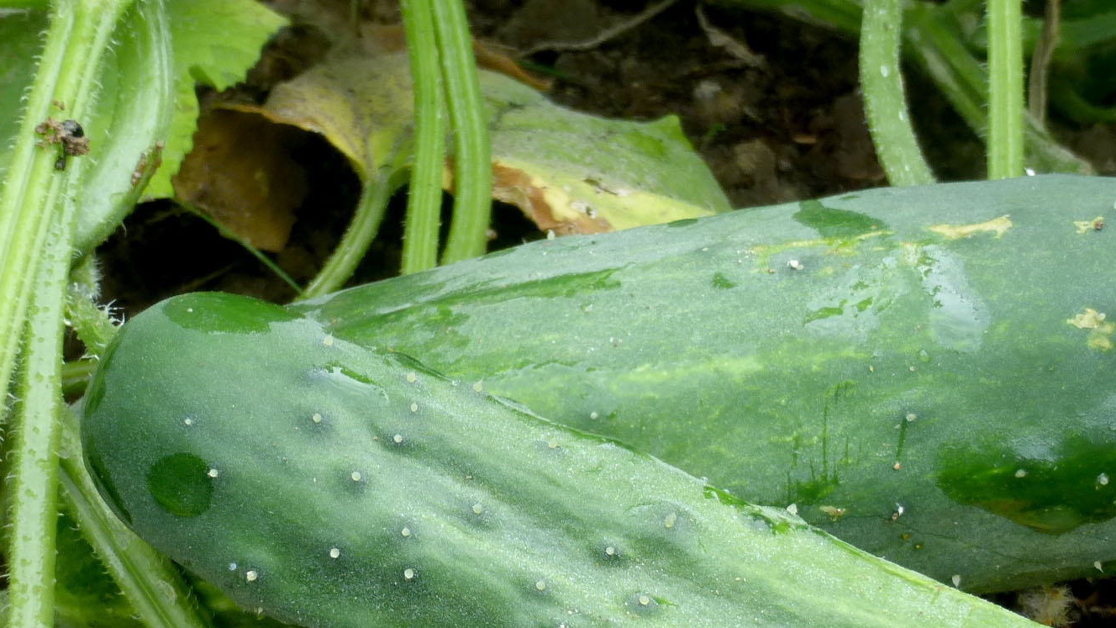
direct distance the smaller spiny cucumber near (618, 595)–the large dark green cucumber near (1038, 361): 80 mm.
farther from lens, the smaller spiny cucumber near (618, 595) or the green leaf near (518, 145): The green leaf.
